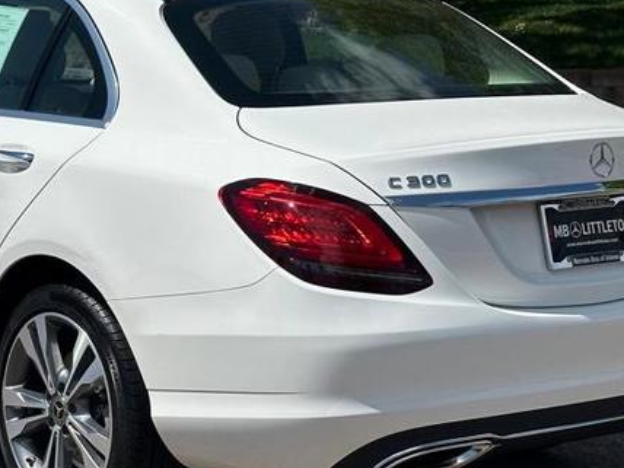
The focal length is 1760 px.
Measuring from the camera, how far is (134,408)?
4.62m

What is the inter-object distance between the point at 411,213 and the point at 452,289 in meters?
0.21

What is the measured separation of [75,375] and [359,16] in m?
1.46

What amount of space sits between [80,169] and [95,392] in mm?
616

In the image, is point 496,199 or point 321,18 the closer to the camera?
point 496,199

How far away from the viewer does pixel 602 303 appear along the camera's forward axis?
4634 mm

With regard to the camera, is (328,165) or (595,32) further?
(595,32)

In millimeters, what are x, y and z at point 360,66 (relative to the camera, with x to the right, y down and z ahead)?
(140, -484, 5115)

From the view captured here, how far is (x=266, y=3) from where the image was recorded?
5289mm

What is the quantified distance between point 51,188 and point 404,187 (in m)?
1.09

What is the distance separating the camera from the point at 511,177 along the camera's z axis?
4.53 m

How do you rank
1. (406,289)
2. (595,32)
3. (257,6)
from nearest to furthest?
(406,289) → (257,6) → (595,32)

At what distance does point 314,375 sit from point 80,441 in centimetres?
87

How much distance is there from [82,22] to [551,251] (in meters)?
1.59

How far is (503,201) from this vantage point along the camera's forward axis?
4.49 meters

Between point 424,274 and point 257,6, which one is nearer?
point 424,274

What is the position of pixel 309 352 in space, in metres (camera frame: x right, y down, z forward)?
(-0.01, 0.29, 4.30)

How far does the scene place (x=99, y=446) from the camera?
15.7ft

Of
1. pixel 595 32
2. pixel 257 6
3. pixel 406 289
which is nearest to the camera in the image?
pixel 406 289

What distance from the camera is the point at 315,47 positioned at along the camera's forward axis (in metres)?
5.13

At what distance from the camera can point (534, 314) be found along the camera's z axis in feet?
14.7

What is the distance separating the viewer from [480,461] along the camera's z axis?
447cm

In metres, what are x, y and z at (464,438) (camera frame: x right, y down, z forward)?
(0.38, 0.51, 4.42)
